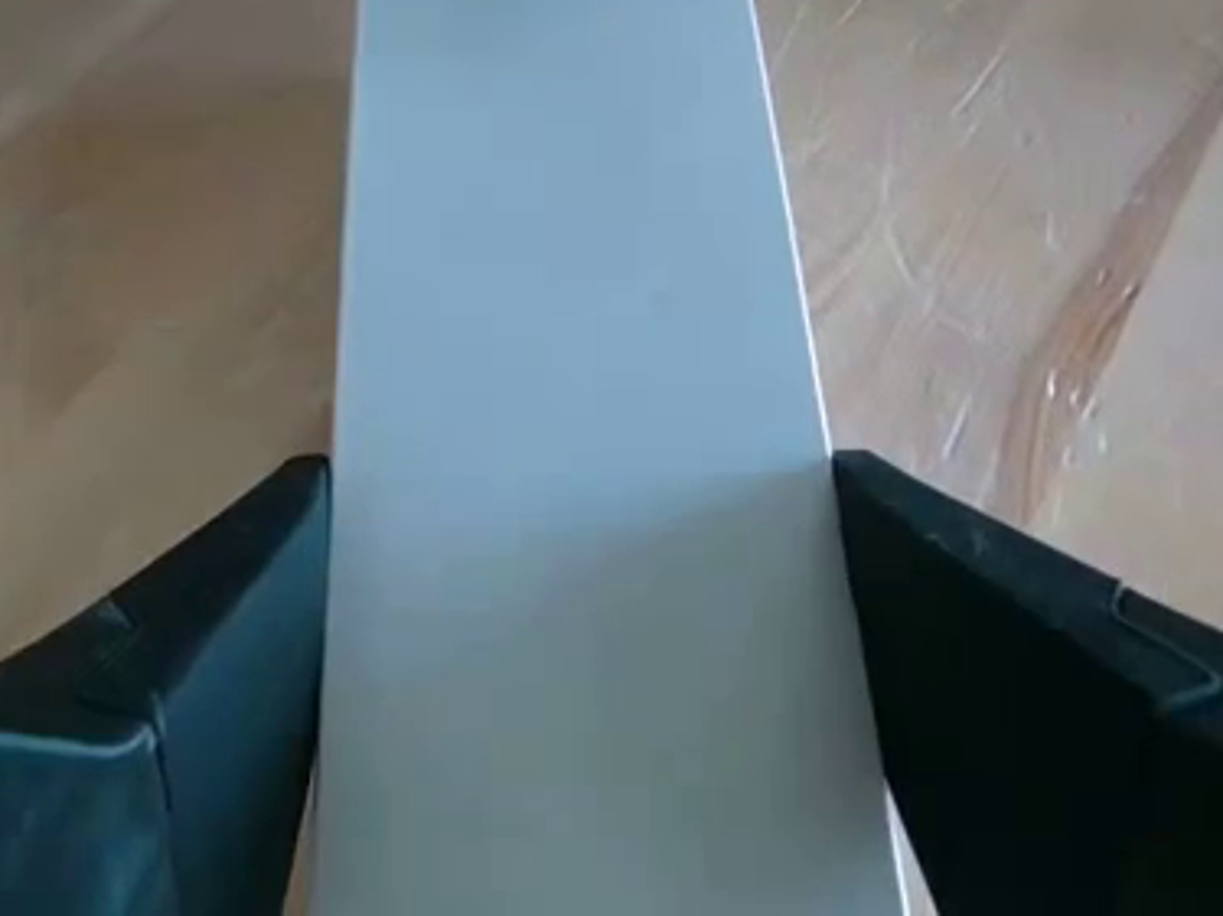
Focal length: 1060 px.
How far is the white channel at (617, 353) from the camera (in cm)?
10.5
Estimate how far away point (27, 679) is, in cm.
6.1
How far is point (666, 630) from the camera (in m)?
0.09
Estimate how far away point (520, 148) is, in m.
0.12
